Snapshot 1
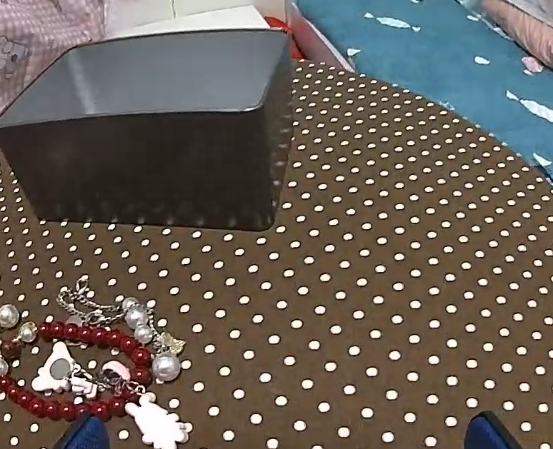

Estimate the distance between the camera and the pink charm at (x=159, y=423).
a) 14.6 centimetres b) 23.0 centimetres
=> a
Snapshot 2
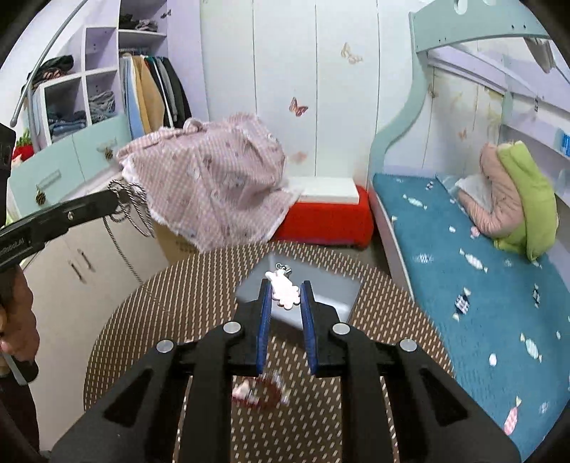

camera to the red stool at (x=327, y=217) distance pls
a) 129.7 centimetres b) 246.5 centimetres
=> a
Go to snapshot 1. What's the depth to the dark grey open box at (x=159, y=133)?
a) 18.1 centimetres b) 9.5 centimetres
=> a
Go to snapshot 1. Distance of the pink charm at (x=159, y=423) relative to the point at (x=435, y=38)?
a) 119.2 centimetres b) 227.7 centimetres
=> a
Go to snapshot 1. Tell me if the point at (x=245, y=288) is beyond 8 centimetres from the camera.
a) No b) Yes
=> b
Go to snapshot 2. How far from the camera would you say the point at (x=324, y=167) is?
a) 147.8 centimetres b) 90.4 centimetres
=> a
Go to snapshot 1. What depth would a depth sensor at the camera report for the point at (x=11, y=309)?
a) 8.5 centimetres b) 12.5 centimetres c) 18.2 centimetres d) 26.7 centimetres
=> c
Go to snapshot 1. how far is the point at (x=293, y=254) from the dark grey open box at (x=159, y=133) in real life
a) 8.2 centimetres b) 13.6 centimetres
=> a
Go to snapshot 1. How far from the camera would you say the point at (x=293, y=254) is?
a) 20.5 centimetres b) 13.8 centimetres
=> a
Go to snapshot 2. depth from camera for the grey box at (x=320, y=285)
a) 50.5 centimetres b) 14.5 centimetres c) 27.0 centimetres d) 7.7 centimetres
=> c
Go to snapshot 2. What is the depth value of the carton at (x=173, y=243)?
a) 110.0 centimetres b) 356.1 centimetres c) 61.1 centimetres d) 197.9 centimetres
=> a
